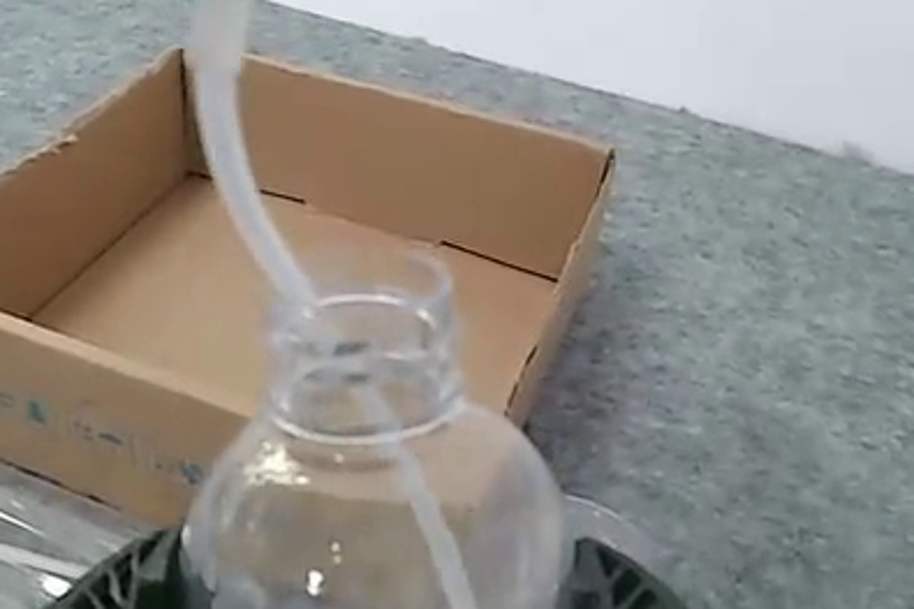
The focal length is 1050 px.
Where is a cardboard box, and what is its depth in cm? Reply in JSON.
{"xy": [75, 251], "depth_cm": 33.5}
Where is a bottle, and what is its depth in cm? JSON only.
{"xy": [320, 598], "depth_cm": 11.9}
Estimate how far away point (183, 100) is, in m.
0.372
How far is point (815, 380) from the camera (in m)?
0.297
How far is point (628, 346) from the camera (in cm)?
31.1
